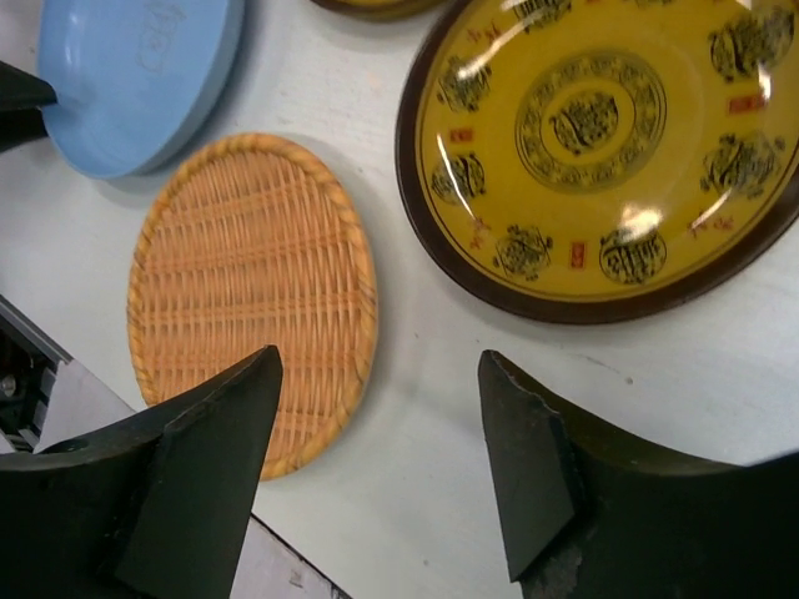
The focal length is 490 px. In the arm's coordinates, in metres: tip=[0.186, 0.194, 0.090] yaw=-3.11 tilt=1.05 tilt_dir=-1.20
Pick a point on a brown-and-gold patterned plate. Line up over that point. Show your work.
Brown-and-gold patterned plate: at (597, 155)
Spot straight below the gripper: (467, 356)
Gap right in the image ≈ 0.055 m
Gap up in the image ≈ 0.076 m
Image right, in the arm's axes = (cos(yaw), sin(yaw)) = (cos(-3.11), sin(-3.11)) = (-1.000, -0.032)
Image up, in the arm's axes = (-sin(yaw), cos(yaw)) = (0.032, -1.000)
Move = gap right × image right + gap up × image up = 0.055 × (-1.000, -0.032) + 0.076 × (0.032, -1.000) = (-0.053, -0.078) m
Target = tip + move = (0.186, 0.194) + (-0.053, -0.078) = (0.133, 0.116) m
Length of the move = √((-0.053)² + (-0.078)²) = 0.094 m
Lined up before the move (within 0.02 m)? 0.094 ≥ 0.02, so no
